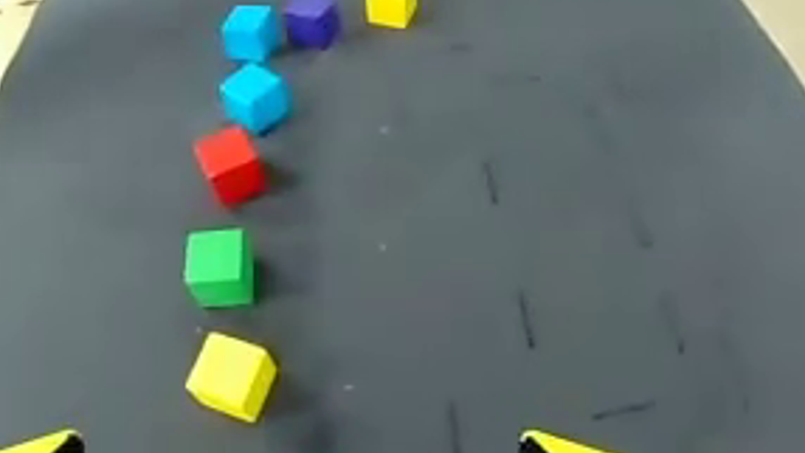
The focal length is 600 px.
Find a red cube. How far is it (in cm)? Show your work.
Location: (232, 167)
Edges: (215, 133), (248, 199)
Size in pixels = √((248 - 215)² + (199 - 133)²) = 74 px
Real size ≈ 4.4 cm
Depth = focal length · real size / size in pixels = 600 · 4.4 / 74 = 35.7 cm
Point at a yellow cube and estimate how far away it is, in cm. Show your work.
Location: (232, 378)
Edges: (219, 409), (246, 344)
Size in pixels = √((246 - 219)² + (409 - 344)²) = 70 px
Real size ≈ 3.3 cm
Depth = focal length · real size / size in pixels = 600 · 3.3 / 70 = 28.3 cm
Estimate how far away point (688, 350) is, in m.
0.27
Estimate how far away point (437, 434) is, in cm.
26.9
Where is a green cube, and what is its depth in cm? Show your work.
Location: (220, 254)
Edges: (215, 233), (222, 308)
Size in pixels = √((222 - 215)² + (308 - 233)²) = 75 px
Real size ≈ 4.0 cm
Depth = focal length · real size / size in pixels = 600 · 4.0 / 75 = 32.0 cm
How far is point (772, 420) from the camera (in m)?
0.24
